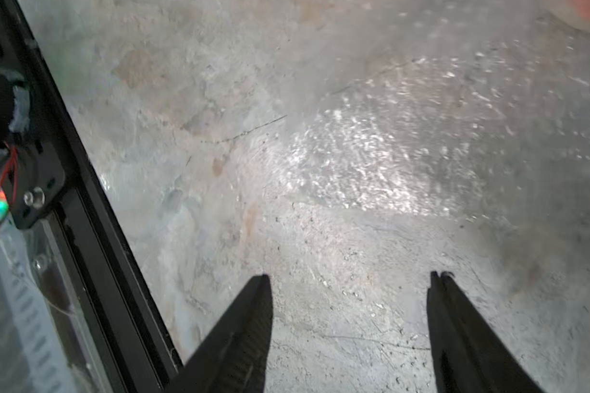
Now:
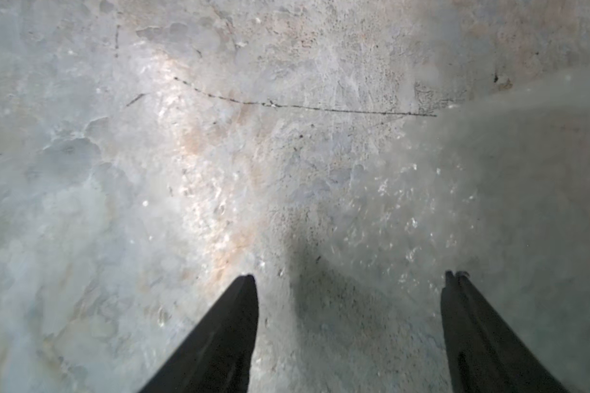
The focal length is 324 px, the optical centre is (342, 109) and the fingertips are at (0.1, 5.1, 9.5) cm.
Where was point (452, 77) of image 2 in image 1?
[328, 69]
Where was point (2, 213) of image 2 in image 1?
[155, 238]
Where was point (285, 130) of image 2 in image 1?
[255, 143]
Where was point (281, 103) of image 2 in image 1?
[249, 129]
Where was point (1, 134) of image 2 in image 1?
[144, 201]
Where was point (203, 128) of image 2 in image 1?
[220, 160]
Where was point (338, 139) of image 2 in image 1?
[282, 135]
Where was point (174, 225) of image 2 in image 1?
[222, 215]
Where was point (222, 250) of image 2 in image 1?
[246, 219]
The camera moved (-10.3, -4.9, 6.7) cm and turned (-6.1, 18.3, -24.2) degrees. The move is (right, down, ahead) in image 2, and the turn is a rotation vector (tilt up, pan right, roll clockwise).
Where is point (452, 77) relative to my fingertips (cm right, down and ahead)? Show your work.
Same point in image 1: (328, 69)
Lens distortion: small
Corrected for the turn = (328, 69) rotated by (6.1, -18.3, 24.2) degrees = (248, 5)
Disparity in x = 248 - 452 = -204 px
Pixels from centre = 248 - 342 = -94 px
Depth = (focal length * move right - pixels from centre * move ahead) / disparity = (324 * (-10.3) - (-94) * 6.7) / (-204) = (-3337.2 - (-629.8)) / (-204) = -2707.4 / (-204) = 13.3 cm
Right of the camera = (x - centre x) * depth / focal length = (452 - 342) * 13.3 / 324 = 4.5 cm
Down from the camera = (y - centre y) * depth / focal length = (77 - 109) * 13.3 / 324 = -1.3 cm
Offset = (right, down, depth) - fingertips = (4.5, -1.3, 13.3) - (0.1, 5.1, 9.5) = (4.4, -6.4, 3.8) cm
Would the fingertips close on that exact spot? no
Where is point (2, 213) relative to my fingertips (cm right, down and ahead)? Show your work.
Same point in image 1: (155, 238)
Lens distortion: small
Corrected for the turn = (155, 238) rotated by (6.1, -18.3, 24.2) degrees = (-56, 97)
Disparity in y = 97 - 213 = -116 px
Pixels from centre = 97 - 109 = -12 px
Depth = (focal length * move down - pixels from centre * move ahead) / disparity = (324 * (-4.9) - (-12) * 6.7) / (-116) = (-1587.6 - (-80.4)) / (-116) = -1507.2 / (-116) = 13.0 cm
Right of the camera ~ -13.7 cm
Down from the camera ~ 3.9 cm
Offset = (right, down, depth) - fingertips = (-13.7, 3.9, 13.0) - (0.1, 5.1, 9.5) = (-13.8, -1.2, 3.5) cm
Would the fingertips close on that exact spot? no
